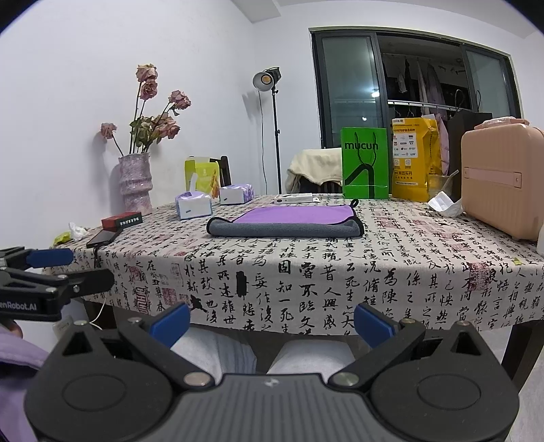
Between the spot at (148,307) and the spot at (350,272), which is at greater depth?
spot at (148,307)
From the camera, how far is the spot at (275,89) in inches?
74.5
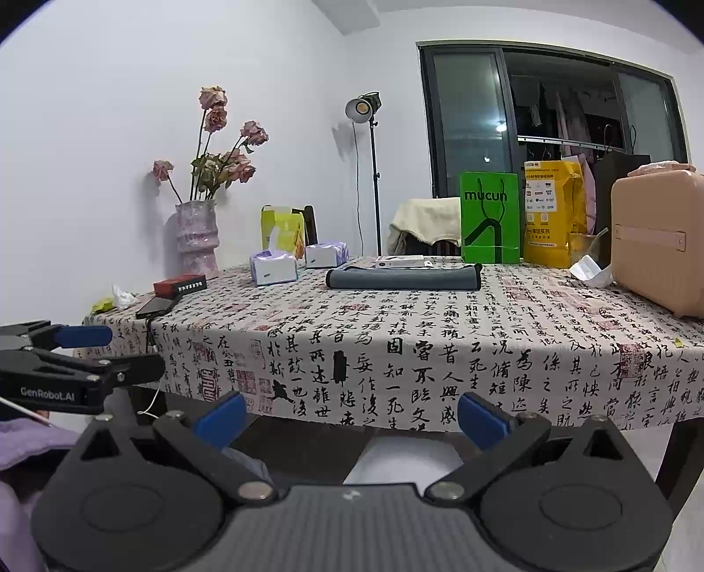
Between the spot at (335,295) and the spot at (580,527), which is at greater depth?
spot at (335,295)
From the camera, how far is the spot at (258,242) in inches?
51.4
